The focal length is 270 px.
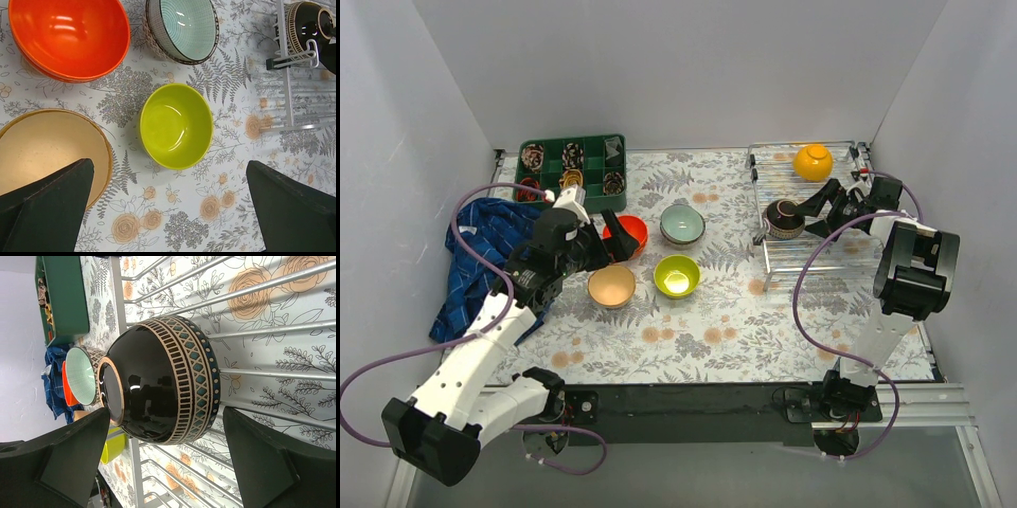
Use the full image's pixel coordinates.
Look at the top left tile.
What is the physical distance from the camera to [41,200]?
0.092 meters

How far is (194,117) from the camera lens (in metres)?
0.387

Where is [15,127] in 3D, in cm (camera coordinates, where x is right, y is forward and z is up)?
(-14.1, 24.4, -0.1)

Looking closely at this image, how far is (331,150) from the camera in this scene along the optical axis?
62.6 cm

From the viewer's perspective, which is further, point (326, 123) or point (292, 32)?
point (326, 123)

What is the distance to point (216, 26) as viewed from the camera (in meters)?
0.375

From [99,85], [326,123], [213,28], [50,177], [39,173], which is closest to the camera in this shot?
[50,177]

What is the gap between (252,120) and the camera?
0.490 m

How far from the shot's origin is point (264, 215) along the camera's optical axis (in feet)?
0.393

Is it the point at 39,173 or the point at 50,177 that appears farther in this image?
the point at 39,173

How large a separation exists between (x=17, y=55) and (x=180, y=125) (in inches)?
8.95

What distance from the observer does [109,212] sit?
0.344 meters

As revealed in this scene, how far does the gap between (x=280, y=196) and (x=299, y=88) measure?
21.17 inches

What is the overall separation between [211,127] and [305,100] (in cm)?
32.5

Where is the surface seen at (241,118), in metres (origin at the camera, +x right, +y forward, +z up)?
(0.133, 0.476, 0.013)

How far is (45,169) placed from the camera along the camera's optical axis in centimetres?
29.8

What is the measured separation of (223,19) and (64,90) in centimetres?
30.0

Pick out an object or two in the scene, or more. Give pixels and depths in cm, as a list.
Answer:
- mat (170, 239): 38.8 cm
